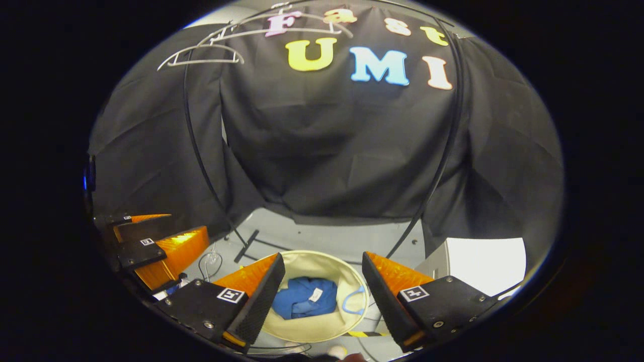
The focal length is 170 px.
### Next: the point at column 221, row 253 or the point at column 249, row 88, which is closer to the camera? Use a full sentence.
The nearer to the camera, of the point at column 221, row 253 and the point at column 249, row 88, is the point at column 249, row 88.

### What's the distance to the point at column 288, row 173 from the camera position in centimetres? Use a full sentence.
Relative to the camera, the point at column 288, row 173 sits at a depth of 105.5 centimetres.

### Is the grey floor near column 322, row 236 less than 200 centimetres out from the lens?
Yep

### the point at column 233, row 120 further than 44 centimetres from cam
Yep

